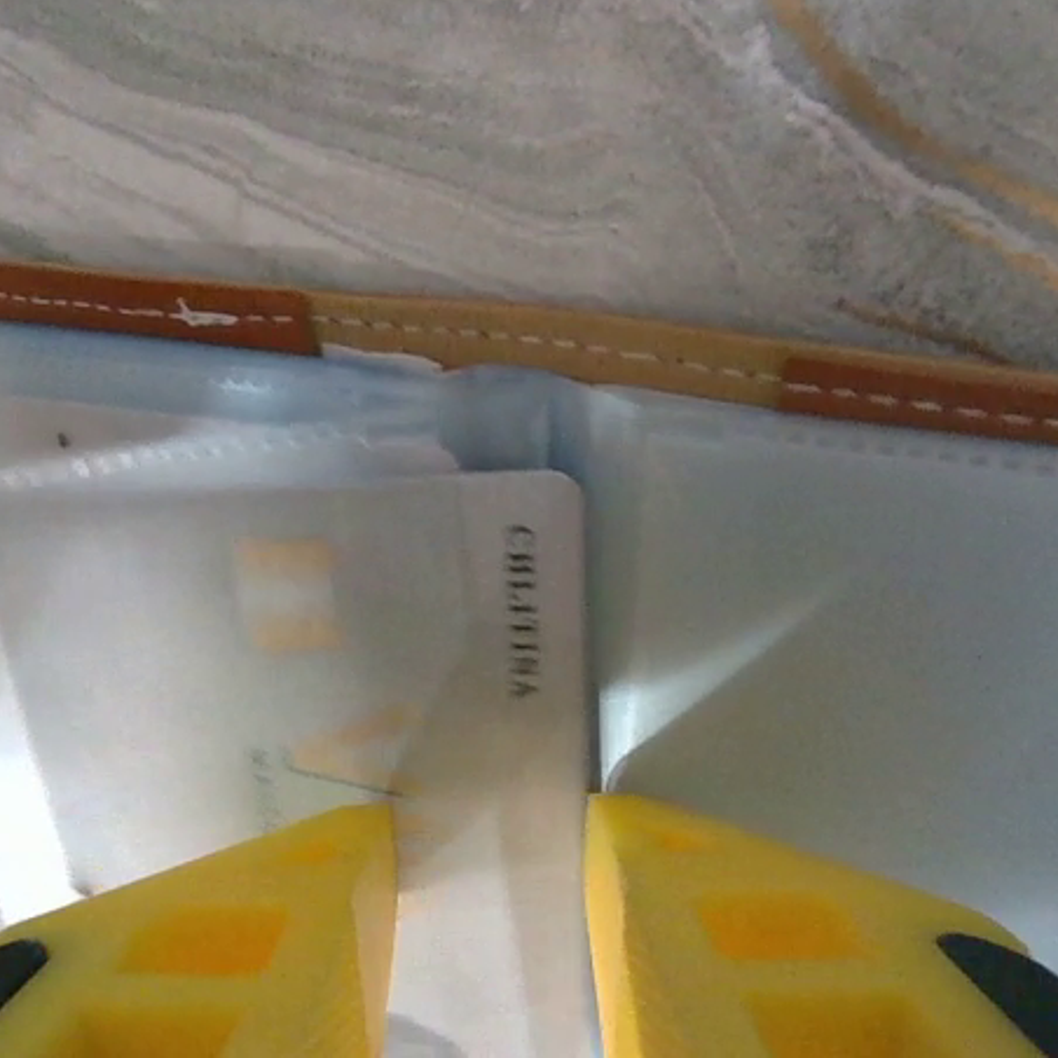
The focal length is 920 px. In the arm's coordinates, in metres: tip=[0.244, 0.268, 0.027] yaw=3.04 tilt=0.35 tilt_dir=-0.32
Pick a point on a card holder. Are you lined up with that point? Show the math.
Card holder: at (993, 392)
Where the gripper would land: (494, 835)
Offset right in the picture ~ 0.039 m
Offset up in the picture ~ 0.047 m
Picture right, in the arm's axes = (cos(yaw), sin(yaw)) = (cos(3.04), sin(3.04)) = (-0.995, 0.101)
Picture up, in the arm's axes = (-sin(yaw), cos(yaw)) = (-0.101, -0.995)
Move = offset right * picture right + offset up * picture up = 0.039 * (-0.995, 0.101) + 0.047 * (-0.101, -0.995) = (-0.044, -0.043) m
Goal = tip + move = (0.244, 0.268) + (-0.044, -0.043) = (0.200, 0.225) m
Distance to move = sqrt((-0.044)**2 + (-0.043)**2) = 0.062 m
Lined up (within 0.02 m)? 0.062 >= 0.02, so no
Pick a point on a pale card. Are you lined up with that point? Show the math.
Pale card: at (314, 684)
Where the gripper would land: (494, 835)
Offset right in the picture ~ -0.017 m
Offset up in the picture ~ 0.018 m
Picture right, in the arm's axes = (cos(yaw), sin(yaw)) = (cos(3.04), sin(3.04)) = (-0.995, 0.101)
Picture up, in the arm's axes = (-sin(yaw), cos(yaw)) = (-0.101, -0.995)
Move = offset right * picture right + offset up * picture up = -0.017 * (-0.995, 0.101) + 0.018 * (-0.101, -0.995) = (0.015, -0.020) m
Goal = tip + move = (0.244, 0.268) + (0.015, -0.020) = (0.259, 0.248) m
Distance to move = sqrt(0.015**2 + (-0.020)**2) = 0.025 m
Lined up (within 0.02 m)? 0.025 >= 0.02, so no
